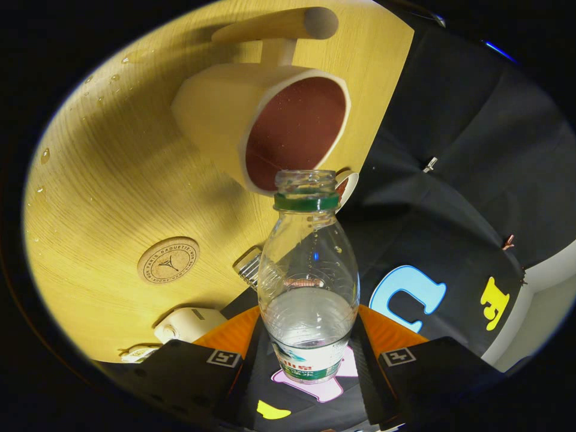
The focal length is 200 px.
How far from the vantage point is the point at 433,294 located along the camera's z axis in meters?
0.546

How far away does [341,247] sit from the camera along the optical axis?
3.70 inches

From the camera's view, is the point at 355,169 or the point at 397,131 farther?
the point at 397,131

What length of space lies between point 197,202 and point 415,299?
2.463ft

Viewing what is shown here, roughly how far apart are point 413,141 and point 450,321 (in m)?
0.988

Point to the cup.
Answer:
[267,123]

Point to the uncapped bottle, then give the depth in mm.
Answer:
(307, 282), 90 mm

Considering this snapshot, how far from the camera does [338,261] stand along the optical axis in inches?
3.62

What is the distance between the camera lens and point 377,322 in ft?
0.313

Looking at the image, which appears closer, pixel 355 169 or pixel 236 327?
pixel 236 327

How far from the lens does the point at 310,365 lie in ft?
0.319

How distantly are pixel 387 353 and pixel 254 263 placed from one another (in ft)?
1.065

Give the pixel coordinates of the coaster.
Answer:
(168, 260)

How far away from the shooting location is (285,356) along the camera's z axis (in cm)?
10.1

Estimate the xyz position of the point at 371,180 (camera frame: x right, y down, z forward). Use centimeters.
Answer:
(39.8, -19.9, 87.3)

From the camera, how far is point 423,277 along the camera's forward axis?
58.8 centimetres

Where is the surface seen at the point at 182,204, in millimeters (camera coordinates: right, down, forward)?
(-111, -14, 185)

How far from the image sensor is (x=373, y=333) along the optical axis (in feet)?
0.278

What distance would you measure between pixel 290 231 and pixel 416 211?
0.903 metres

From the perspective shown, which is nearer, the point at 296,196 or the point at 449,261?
the point at 296,196
